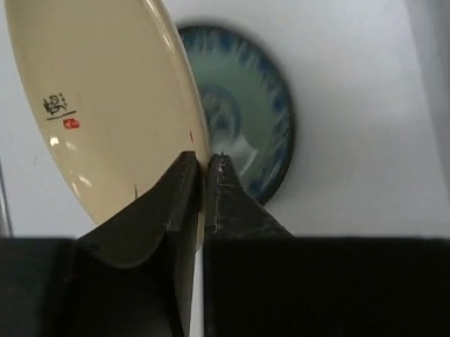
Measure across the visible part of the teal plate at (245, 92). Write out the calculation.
Real size ≈ 12.2 cm
Opposite edges: (225, 28), (271, 197)
Size in the image = √((271 - 225)² + (197 - 28)²) = 175 px
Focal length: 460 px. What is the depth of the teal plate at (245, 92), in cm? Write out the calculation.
Distance = focal length × real size / size in the image = 460 × 12.2 / 175 = 32.1 cm
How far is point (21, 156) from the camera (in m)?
0.432
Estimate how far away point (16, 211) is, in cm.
43.8
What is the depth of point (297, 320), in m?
0.030
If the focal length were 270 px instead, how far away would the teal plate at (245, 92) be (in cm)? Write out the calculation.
Distance = focal length × real size / size in the image = 270 × 12.2 / 175 = 18.8 cm
